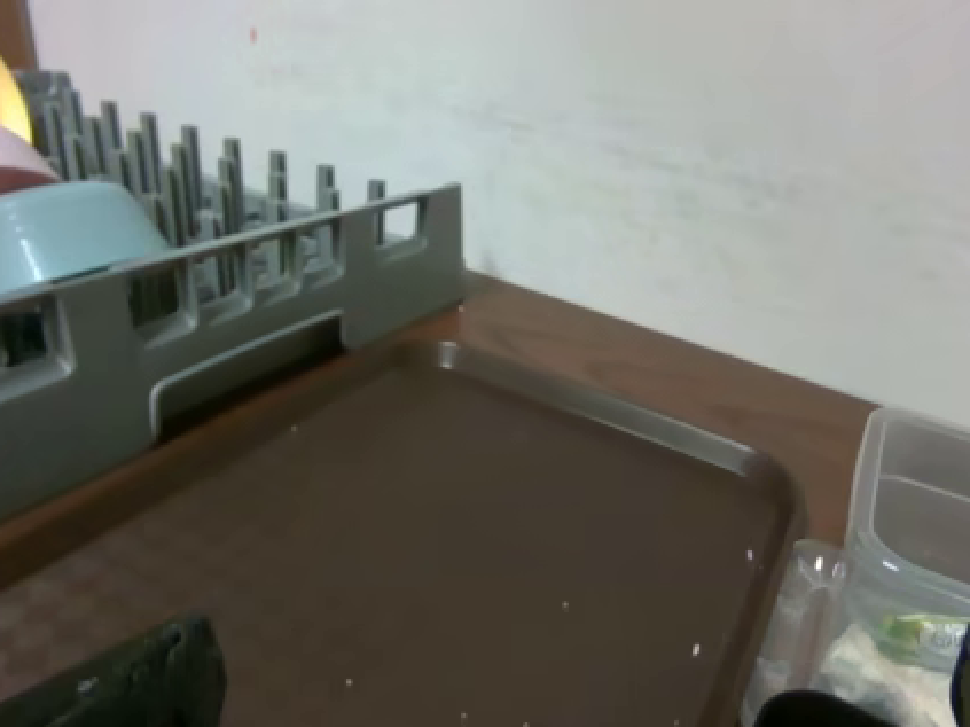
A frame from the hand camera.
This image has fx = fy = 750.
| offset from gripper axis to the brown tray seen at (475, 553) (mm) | left: 51 and down: 143 |
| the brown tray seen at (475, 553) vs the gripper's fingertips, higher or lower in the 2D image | higher |
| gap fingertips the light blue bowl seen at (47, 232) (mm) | 403 |
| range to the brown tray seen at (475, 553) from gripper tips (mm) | 273 |
